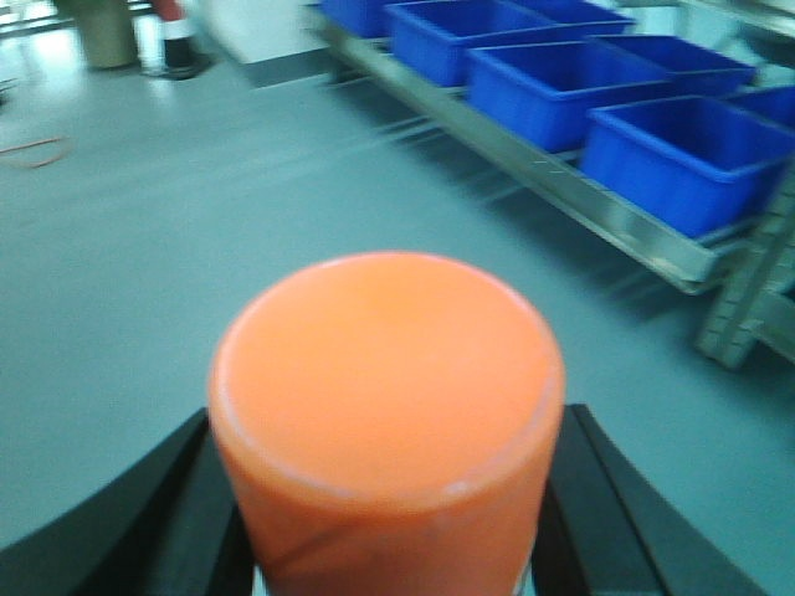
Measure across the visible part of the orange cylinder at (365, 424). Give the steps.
Actual span ≈ 4.8 cm
Edges: (211, 424), (558, 424)
Span in pixels = 558 - 211 = 347 px
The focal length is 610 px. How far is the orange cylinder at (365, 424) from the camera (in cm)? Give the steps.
Distance = focal length * actual span / span in pixels = 610 * 4.8 / 347 = 8.4 cm
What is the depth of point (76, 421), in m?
1.385
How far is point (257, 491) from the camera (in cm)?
8.3
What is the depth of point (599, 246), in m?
1.844
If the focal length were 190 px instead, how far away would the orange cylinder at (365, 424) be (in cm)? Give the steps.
Distance = focal length * actual span / span in pixels = 190 * 4.8 / 347 = 2.6 cm
